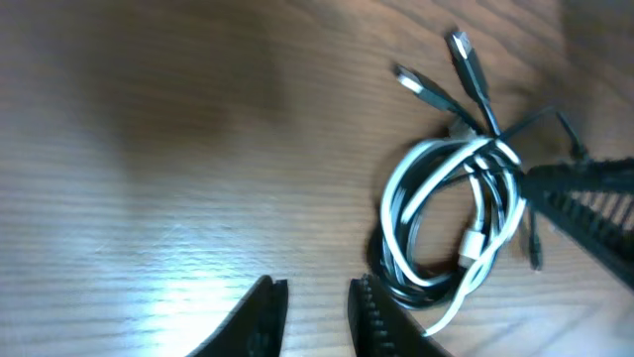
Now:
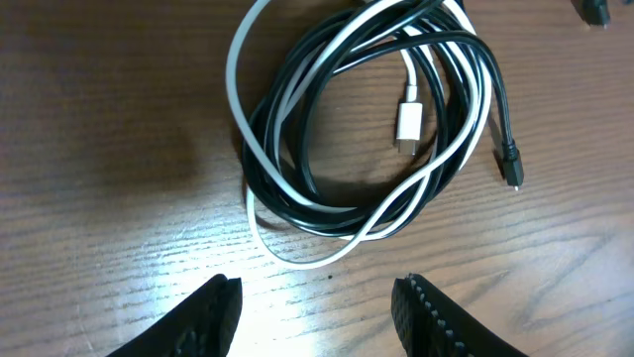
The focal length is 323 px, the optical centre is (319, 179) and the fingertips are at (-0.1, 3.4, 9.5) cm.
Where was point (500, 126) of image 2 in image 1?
[531, 226]
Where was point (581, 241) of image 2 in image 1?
[577, 307]
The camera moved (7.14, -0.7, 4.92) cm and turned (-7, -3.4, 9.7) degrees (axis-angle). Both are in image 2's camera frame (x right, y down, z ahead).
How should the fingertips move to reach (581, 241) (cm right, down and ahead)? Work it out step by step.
Match in image 1: (577, 307)
Lens distortion: small
Without the rotation = (577, 307) rotated by (7, 3.4, -9.7) degrees = (616, 222)
Parallax in x = 616 − 581 = 35 px
Pixels from centre = 616 − 319 = 297 px
Depth = (focal length × move right − pixels from centre × move ahead) ÷ parallax = (323 × 7.14 − 297 × 4.92) ÷ 35 = (2306.22 − 1461.24) ÷ 35 = 844.98 ÷ 35 = 24.1 cm
Right of the camera ≈ 19.7 cm
Down from the camera ≈ 4.8 cm
From the fingertips = (right, down, depth) − fingertips = (19.7, 4.8, 24.1) − (-0.1, 3.4, 9.5) = (19.8, 1.4, 14.6) cm
Would the fingertips close on that exact spot? no
